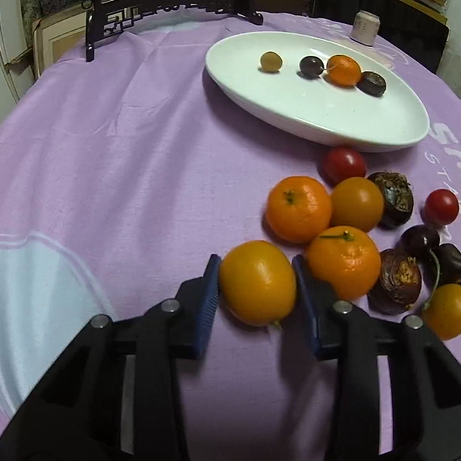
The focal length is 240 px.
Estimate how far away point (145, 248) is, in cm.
12.2
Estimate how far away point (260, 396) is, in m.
0.086
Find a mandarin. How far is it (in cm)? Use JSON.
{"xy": [343, 70], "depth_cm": 24.4}
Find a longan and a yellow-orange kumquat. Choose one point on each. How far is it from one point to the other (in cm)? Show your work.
Longan: pixel (270, 61), depth ≈ 24.5 cm
Yellow-orange kumquat: pixel (258, 282), depth ≈ 9.4 cm
Offset in the image plane ≈ 19.3 cm
Depth offset = 24.5 - 9.4 = 15.1 cm
Distance = √(offset in the image plane² + depth offset²) = √(19.3² + 15.1²) = 24.5 cm
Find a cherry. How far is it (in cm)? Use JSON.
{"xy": [311, 66], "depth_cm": 24.7}
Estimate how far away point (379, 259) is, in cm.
10.7
